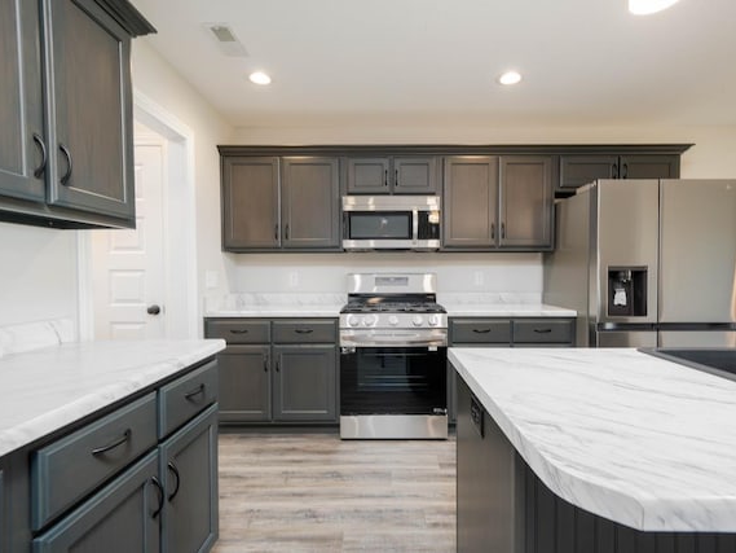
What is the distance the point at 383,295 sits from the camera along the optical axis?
3255 millimetres

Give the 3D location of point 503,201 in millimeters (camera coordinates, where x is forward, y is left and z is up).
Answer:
(2985, -1101, 605)

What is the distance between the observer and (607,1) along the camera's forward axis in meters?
1.69

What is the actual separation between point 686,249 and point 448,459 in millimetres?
2100

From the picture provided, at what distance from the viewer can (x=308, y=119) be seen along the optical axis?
3.18m

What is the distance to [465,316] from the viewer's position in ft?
8.96

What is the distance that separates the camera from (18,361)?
124cm

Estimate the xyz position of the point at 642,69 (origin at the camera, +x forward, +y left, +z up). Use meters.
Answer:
(2.26, -1.71, 1.29)

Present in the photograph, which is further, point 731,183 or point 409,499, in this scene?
point 731,183

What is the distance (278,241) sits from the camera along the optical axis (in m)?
3.08

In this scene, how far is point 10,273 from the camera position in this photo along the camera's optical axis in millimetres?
1369

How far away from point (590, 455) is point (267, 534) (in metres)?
1.73

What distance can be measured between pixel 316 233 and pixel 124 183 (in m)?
1.66

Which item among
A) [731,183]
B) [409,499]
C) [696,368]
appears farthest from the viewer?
[731,183]

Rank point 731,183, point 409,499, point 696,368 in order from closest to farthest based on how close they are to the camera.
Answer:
point 696,368 < point 409,499 < point 731,183

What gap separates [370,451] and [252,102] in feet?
8.71

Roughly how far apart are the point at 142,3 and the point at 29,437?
1.97 metres

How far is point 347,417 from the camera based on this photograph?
273 centimetres

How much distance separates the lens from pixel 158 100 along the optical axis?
2235 millimetres

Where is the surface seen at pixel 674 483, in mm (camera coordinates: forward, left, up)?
(468, -397, -268)

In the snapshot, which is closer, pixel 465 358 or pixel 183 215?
pixel 465 358

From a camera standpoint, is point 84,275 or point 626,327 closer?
point 84,275

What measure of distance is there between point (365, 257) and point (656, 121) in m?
2.72
